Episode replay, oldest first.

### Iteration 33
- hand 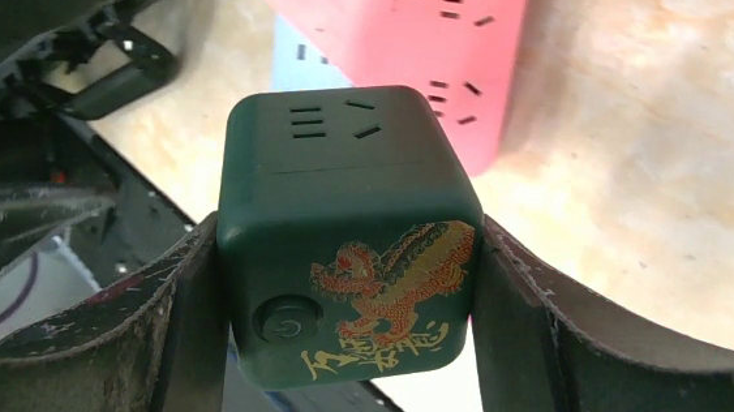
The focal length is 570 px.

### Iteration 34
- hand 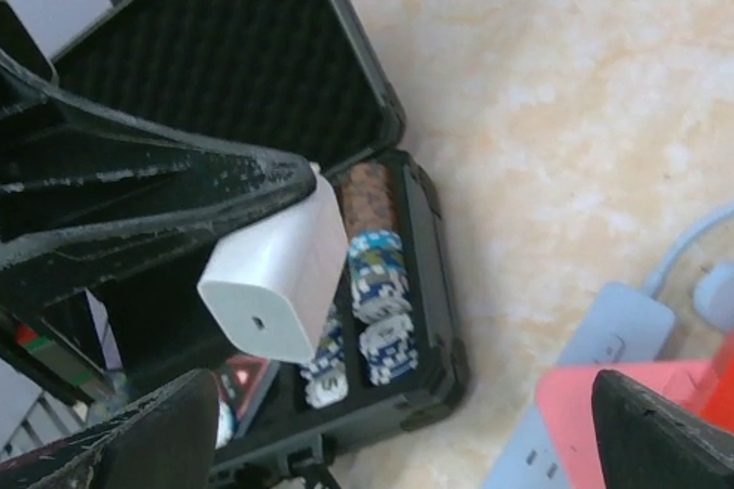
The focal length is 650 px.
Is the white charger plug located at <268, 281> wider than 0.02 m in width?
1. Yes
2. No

1. Yes

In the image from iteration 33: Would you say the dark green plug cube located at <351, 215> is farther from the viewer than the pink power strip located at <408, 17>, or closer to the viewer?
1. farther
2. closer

2. closer

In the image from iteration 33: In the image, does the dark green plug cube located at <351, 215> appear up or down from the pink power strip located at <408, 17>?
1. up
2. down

2. down

